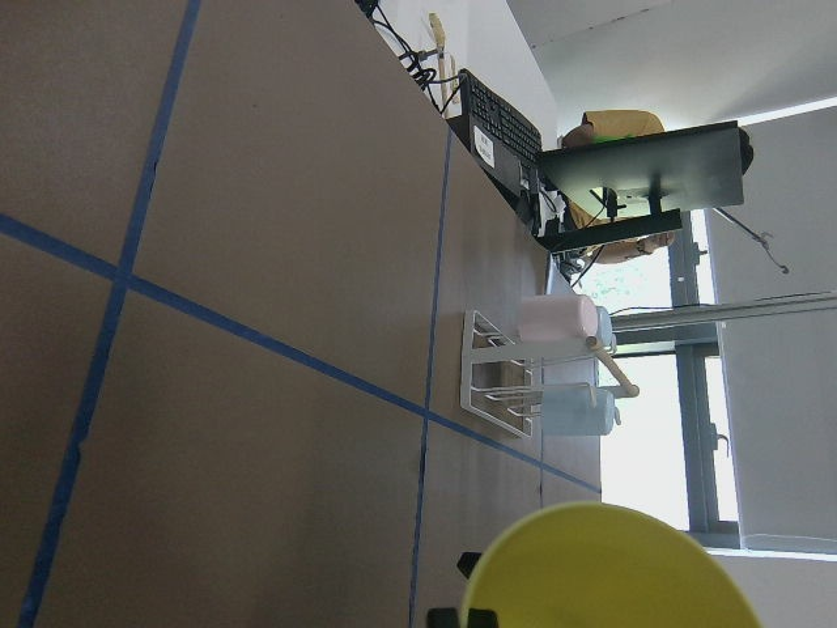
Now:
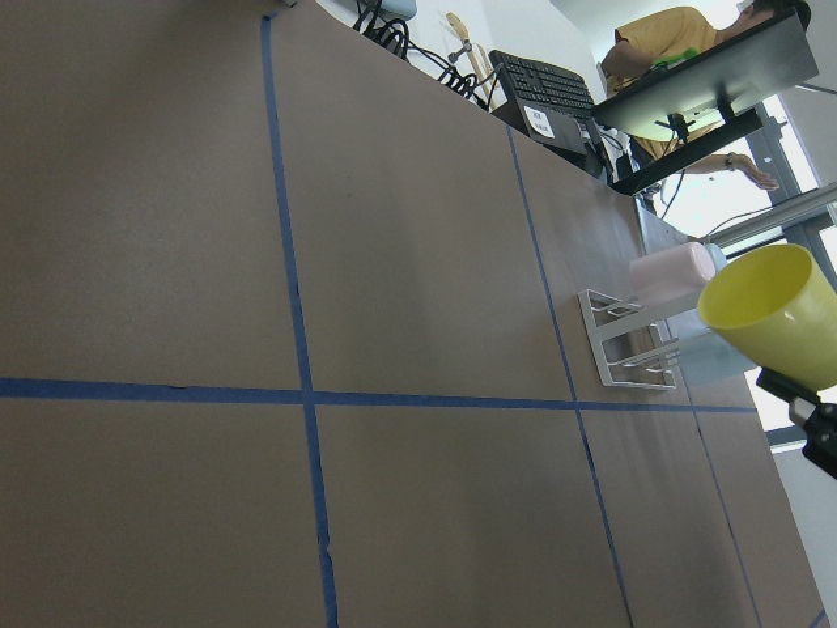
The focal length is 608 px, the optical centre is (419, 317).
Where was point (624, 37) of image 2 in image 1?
[590, 121]
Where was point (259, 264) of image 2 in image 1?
[119, 120]
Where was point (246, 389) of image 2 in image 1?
[47, 236]
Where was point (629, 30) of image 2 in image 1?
[596, 117]
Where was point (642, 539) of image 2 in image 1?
[449, 568]
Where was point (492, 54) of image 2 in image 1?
[462, 72]
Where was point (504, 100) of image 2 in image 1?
[458, 113]
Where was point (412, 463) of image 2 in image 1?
[222, 396]
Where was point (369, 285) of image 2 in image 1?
[242, 201]
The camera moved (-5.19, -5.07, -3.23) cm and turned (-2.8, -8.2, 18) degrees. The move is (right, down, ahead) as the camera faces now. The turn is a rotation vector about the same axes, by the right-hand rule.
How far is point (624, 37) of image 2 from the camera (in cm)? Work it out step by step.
Match in image 1: (590, 121)
Lens distortion: small
Without the rotation = (590, 121) rotated by (2.8, 8.2, -18) degrees = (611, 18)
Disparity in y = 18 - 37 = -19 px
Pixels from centre = 18 - 317 = -299 px
Depth = (focal length × move down - pixels from centre × move ahead) / disparity = (608 × (-5.07) - (-299) × (-3.23)) / (-19) = (-3082.56 - 965.77) / (-19) = -4048.33 / (-19) = 213.1 cm
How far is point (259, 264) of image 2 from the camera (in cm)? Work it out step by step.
Match in image 1: (119, 120)
Lens distortion: small
Without the rotation = (119, 120) rotated by (2.8, 8.2, -18) degrees = (169, 186)
Disparity in x = 169 - 259 = -90 px
Pixels from centre = 169 - 419 = -250 px
Depth = (focal length × move right - pixels from centre × move ahead) / disparity = (608 × (-5.19) - (-250) × (-3.23)) / (-90) = (-3155.52 - 807.5) / (-90) = -3963.02 / (-90) = 44.0 cm
